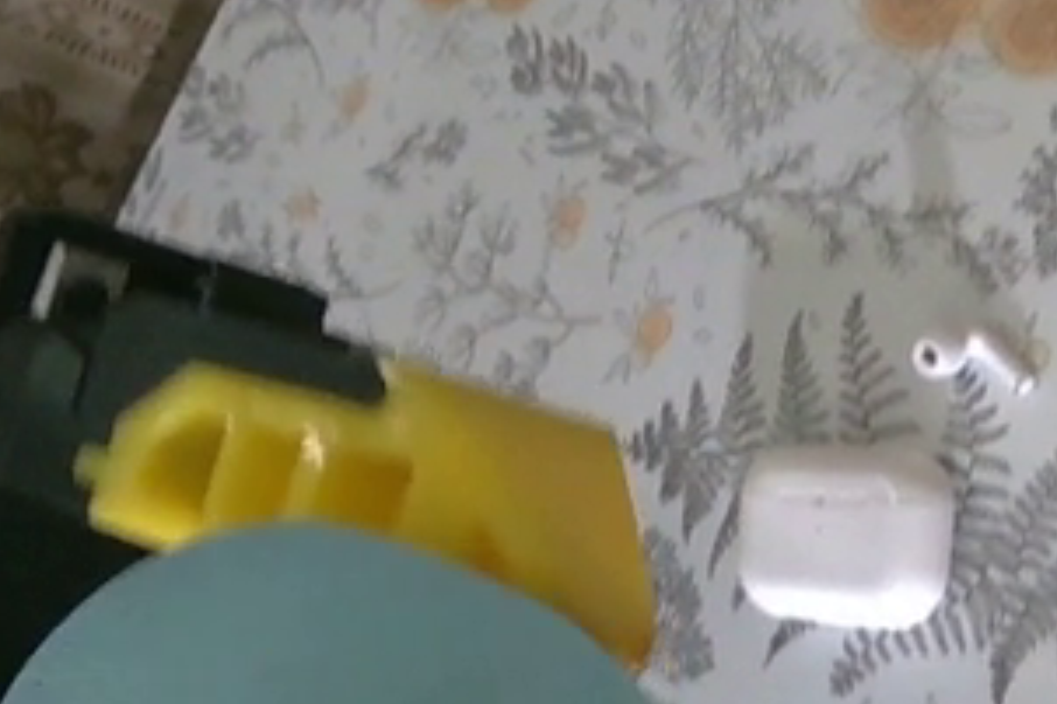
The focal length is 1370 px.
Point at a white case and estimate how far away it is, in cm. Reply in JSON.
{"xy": [845, 537], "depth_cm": 34.0}
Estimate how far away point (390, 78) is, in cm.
53.5
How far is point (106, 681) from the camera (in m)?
0.11
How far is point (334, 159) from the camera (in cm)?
54.3
